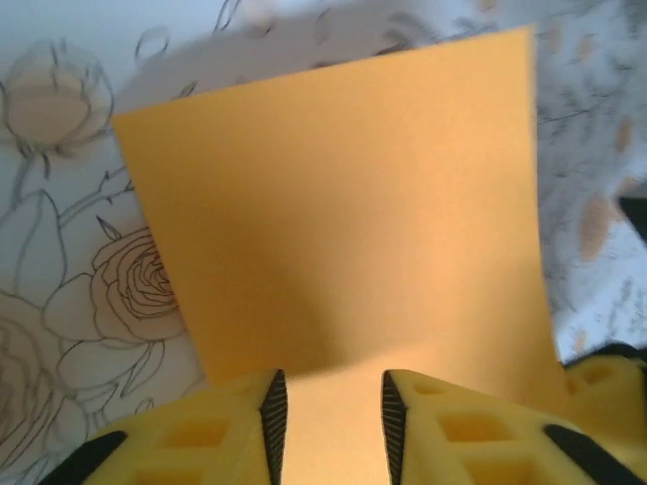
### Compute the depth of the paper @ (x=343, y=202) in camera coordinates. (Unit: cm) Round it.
around 10 centimeters

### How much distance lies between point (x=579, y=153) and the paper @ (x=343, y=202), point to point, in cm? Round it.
around 15 centimeters

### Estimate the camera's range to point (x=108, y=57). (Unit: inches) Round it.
around 3 inches

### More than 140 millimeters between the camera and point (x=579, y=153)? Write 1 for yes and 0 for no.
1

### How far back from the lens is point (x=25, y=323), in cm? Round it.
around 7 centimeters

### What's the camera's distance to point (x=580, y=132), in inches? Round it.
around 7 inches

